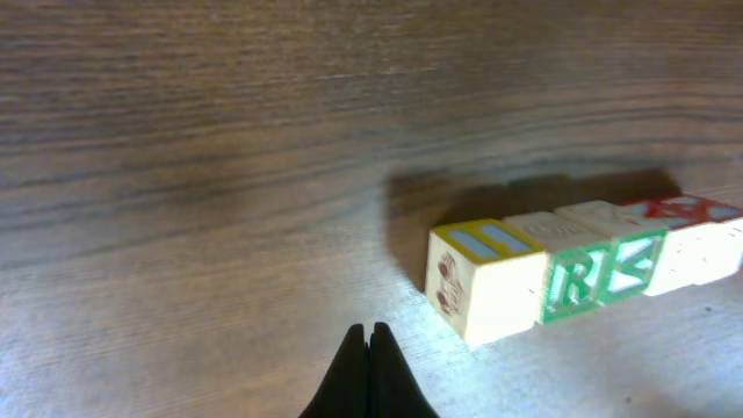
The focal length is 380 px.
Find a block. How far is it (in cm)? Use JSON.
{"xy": [485, 260], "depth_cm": 12.0}
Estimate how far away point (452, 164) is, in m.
0.135
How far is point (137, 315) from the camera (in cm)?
11.3
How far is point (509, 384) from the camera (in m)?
0.195
